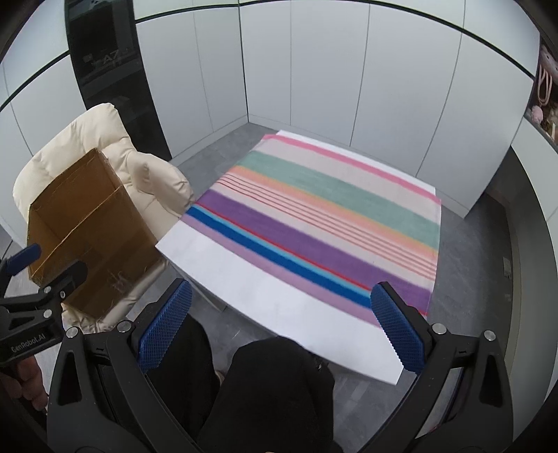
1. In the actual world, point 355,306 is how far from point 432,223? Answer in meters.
Roughly 0.310 m.
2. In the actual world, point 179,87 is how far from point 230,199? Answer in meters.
Roughly 1.047 m.
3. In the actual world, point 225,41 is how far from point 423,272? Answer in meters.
Roughly 1.628 m.
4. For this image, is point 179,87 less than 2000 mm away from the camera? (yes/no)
yes
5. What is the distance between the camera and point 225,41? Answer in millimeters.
Approximately 1050 mm.
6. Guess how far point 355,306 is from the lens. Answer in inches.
It's about 13.3 in away.
